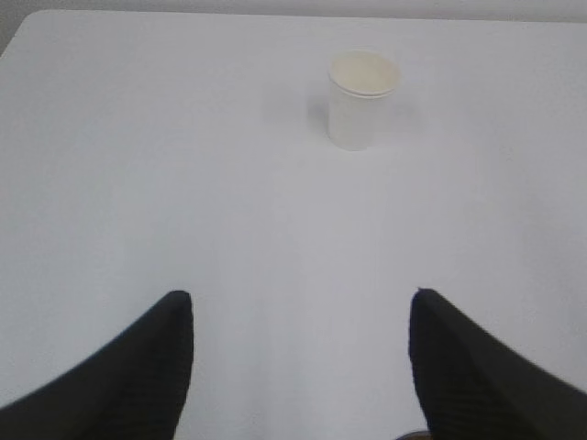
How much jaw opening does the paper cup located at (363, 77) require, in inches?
approximately 2.2 in
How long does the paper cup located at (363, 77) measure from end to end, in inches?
approximately 4.0 in
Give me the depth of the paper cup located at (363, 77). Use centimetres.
approximately 48.6 cm
